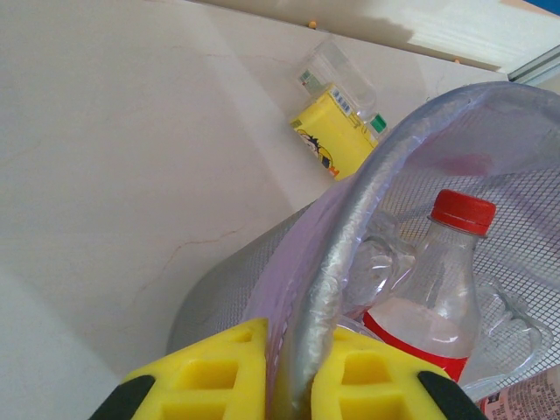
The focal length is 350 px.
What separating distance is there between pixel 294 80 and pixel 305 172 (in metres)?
0.127

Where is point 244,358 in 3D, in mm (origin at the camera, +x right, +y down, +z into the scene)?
(-7, 31, 70)

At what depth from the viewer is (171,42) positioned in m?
0.382

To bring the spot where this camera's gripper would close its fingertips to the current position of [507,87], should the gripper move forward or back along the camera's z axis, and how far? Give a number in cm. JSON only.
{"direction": "forward", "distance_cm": 2.3}

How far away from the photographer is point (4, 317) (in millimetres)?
260

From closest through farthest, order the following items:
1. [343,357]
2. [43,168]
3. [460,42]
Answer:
[343,357]
[43,168]
[460,42]

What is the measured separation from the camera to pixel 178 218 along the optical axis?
0.338 metres

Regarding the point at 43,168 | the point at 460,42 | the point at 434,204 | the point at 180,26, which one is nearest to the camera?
the point at 434,204

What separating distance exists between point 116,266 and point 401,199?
9.69 inches

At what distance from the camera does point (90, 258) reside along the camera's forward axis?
29.6 centimetres

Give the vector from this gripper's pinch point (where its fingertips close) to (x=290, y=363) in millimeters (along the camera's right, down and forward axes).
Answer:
(1, -4, -25)

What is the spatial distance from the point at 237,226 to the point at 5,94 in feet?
0.779

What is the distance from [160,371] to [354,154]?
0.342m

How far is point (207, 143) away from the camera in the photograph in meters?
0.372

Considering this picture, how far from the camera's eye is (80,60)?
333 millimetres

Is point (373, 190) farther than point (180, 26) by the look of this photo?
No

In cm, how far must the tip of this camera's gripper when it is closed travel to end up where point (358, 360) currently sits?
2.7

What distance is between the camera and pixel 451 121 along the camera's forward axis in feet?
0.333

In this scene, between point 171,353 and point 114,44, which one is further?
point 114,44

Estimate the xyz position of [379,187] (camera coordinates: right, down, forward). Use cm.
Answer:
(2.4, -0.5, 8.4)

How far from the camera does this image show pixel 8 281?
266 millimetres

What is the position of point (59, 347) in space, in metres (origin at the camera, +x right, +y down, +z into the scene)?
(-0.175, 0.110, 0.271)

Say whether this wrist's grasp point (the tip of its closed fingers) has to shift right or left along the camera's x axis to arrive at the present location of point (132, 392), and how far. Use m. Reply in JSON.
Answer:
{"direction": "left", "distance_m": 0.027}

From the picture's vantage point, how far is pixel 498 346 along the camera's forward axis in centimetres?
21.7

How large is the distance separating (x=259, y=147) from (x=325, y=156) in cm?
7.7

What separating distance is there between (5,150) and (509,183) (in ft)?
1.230

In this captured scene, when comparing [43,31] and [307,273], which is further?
[43,31]
